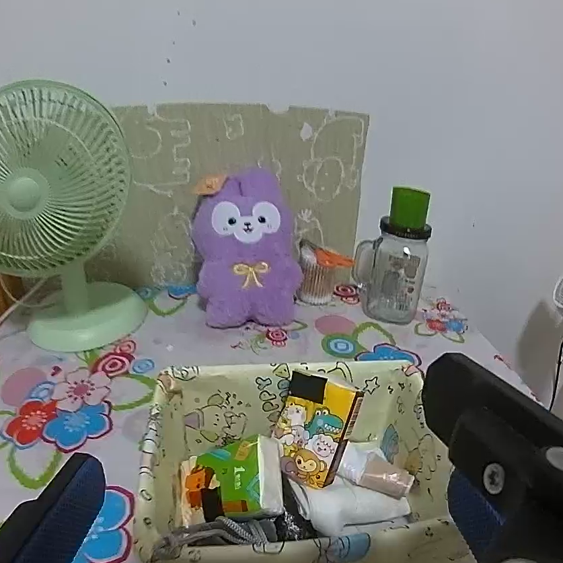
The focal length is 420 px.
In reality, the purple plush toy located at 241,228 is 4.7in wide.
The photo places the fabric box located at 204,407 at a depth of 12.2in.
The distance between the camera and the green fan located at 35,167 comes out to 12.7in.
The distance from the camera to the purple plush toy located at 241,228 is 20.4in.
The straight-line distance between the purple plush toy located at 241,228 and the fabric box located at 204,407 is 11.3in.
